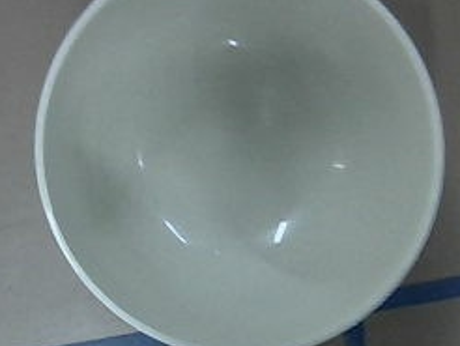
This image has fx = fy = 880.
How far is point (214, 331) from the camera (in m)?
0.370
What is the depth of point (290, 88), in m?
0.388
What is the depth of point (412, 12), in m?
0.383
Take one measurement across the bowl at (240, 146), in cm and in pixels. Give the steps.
Physical size ≈ 15.9 cm
Edge pixels: (36, 150), (442, 150)
Size in the image = 442 - 36 = 406 px
